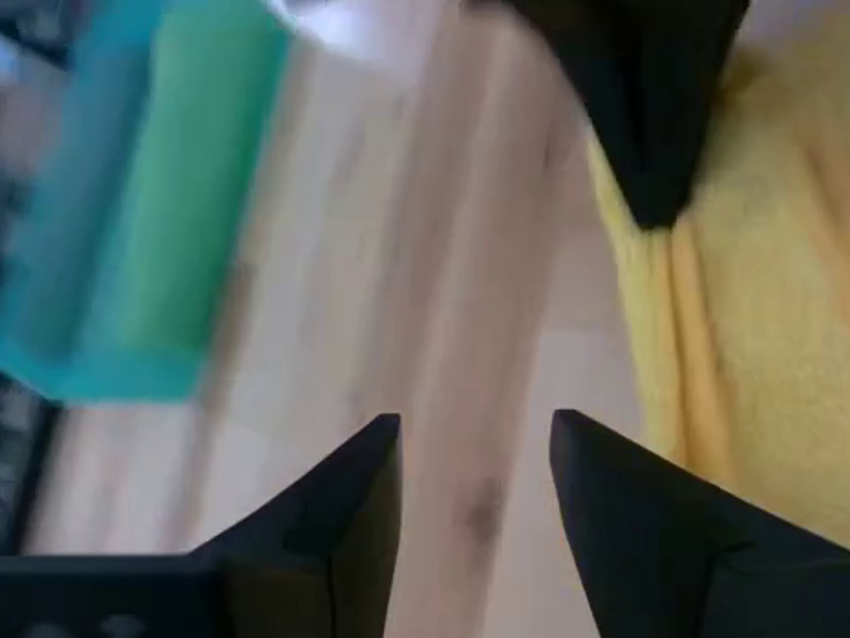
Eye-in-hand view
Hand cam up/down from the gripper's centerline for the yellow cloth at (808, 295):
up
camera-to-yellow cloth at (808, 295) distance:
14 centimetres
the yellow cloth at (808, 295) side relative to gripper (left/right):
right
